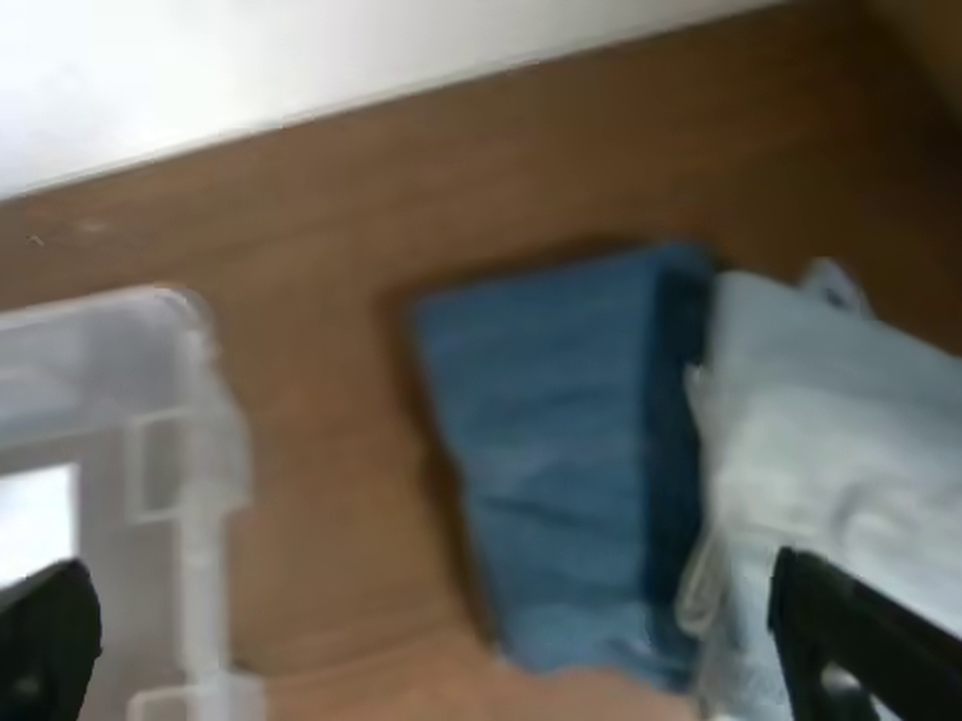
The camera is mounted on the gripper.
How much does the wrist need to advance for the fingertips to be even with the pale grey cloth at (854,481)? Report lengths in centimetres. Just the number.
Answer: 20.0
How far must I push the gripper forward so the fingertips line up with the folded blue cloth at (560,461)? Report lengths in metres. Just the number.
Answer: 0.237
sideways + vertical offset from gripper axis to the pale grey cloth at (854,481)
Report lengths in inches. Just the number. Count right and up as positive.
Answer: (+8.9, -4.8)
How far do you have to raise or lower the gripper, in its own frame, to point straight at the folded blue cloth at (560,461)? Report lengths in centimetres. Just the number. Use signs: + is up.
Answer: -13.3
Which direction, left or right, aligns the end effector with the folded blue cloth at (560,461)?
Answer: right
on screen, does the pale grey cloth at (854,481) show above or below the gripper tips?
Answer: above
